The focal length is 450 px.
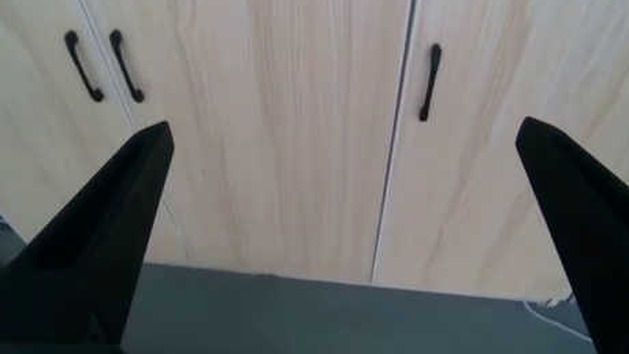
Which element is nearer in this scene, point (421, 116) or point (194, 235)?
point (421, 116)

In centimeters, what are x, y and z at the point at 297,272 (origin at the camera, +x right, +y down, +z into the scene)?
(-4.1, 22.7, 107.6)

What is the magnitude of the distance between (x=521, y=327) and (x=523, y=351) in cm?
5.1

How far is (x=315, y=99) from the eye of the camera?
625 millimetres

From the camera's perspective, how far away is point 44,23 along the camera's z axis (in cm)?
57.0

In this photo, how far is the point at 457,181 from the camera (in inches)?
29.13

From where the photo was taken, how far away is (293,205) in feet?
2.760

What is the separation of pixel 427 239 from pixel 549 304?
0.395 m

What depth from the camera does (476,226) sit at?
0.830 m

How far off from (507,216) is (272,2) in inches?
22.04

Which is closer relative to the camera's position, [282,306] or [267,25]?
[267,25]

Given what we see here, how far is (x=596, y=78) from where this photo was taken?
0.549m

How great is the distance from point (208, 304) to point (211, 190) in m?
0.381

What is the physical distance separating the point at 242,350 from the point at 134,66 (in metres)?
0.693

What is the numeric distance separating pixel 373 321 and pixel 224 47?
0.726m

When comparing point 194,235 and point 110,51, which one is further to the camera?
point 194,235

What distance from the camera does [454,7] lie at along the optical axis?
49.3cm

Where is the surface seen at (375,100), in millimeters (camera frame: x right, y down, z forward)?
(84, -107, 615)

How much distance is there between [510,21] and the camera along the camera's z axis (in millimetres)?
500

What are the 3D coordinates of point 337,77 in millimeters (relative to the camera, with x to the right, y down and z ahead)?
(30, -134, 590)

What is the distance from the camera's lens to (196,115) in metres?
0.676
